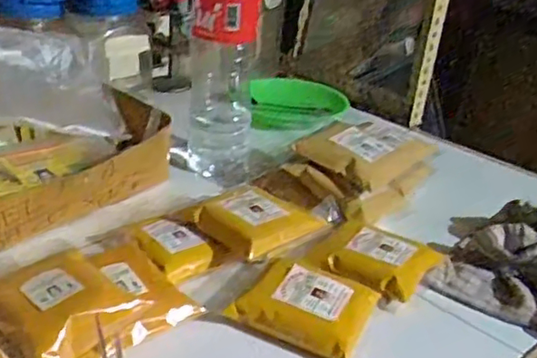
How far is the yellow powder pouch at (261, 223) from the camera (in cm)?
65.3
